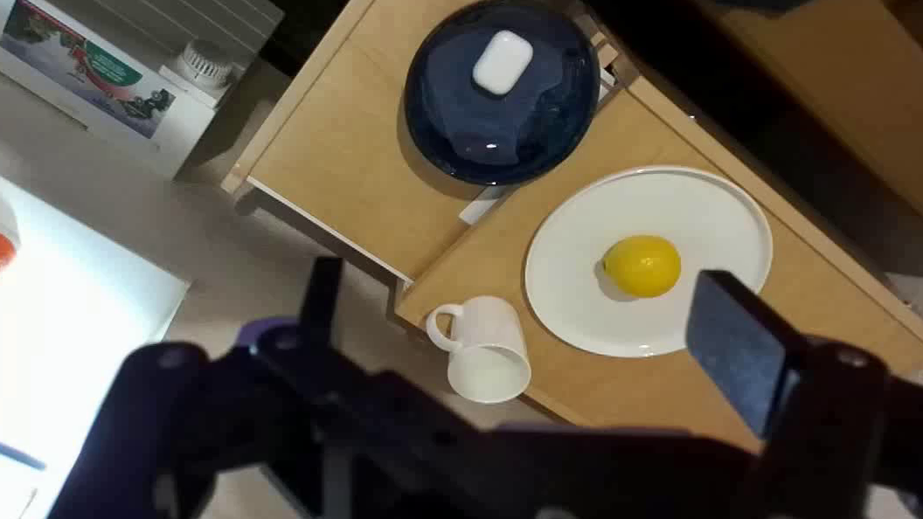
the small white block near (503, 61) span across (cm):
5
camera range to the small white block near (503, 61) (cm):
64
